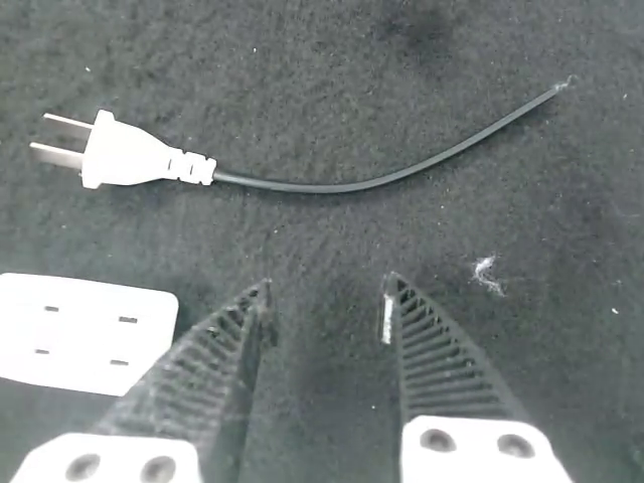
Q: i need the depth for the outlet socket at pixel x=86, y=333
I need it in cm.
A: ~14 centimetres.
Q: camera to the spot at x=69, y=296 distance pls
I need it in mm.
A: ~141 millimetres.
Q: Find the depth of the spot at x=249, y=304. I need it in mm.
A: ~117 millimetres.
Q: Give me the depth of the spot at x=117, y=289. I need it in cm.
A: ~14 centimetres.
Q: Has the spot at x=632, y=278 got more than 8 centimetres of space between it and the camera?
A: Yes.
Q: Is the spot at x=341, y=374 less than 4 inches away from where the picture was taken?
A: No.
